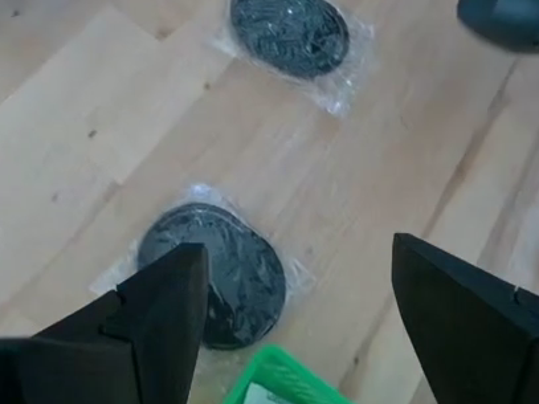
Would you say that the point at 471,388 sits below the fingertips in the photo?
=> Yes
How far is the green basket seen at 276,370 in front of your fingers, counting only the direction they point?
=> About 0.075 m
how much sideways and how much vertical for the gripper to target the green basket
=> 0.001 m to the left / 0.114 m down
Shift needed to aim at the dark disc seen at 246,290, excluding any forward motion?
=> 0.017 m to the left / 0.105 m down
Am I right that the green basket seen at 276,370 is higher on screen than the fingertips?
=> No
